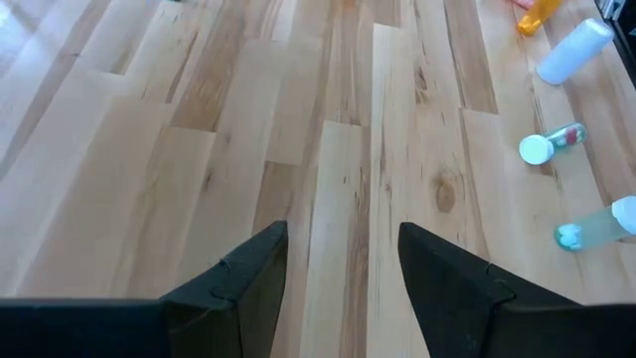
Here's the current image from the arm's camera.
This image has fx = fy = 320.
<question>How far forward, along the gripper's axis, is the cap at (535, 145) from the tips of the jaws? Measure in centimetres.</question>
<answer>Approx. 19.1 centimetres.</answer>
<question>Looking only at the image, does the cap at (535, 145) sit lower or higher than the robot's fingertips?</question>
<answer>The cap at (535, 145) is higher in the image.</answer>
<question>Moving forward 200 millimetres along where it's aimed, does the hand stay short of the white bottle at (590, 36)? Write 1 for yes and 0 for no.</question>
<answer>1</answer>
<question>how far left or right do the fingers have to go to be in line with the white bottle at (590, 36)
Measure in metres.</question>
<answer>Approximately 0.255 metres right.</answer>
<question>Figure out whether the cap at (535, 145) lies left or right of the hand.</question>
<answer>For the cap at (535, 145), it's right.</answer>
